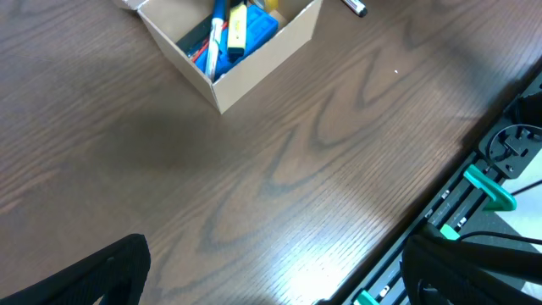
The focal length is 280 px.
The blue block @ (262, 24) is fixed in place; which horizontal direction should the box @ (170, 16) be shifted to reach it?
Right.
moving the marker @ (212, 55) right: does that increase its distance from the gripper?
No.
